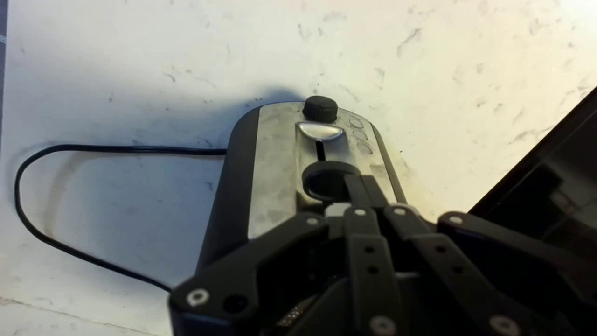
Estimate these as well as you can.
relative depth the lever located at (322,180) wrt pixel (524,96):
-120 mm.
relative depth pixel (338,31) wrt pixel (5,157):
-59 mm.
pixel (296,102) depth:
295 mm.
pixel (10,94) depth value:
309 mm.
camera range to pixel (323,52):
295 mm.
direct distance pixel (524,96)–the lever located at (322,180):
243 mm.
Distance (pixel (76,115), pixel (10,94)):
55 mm.
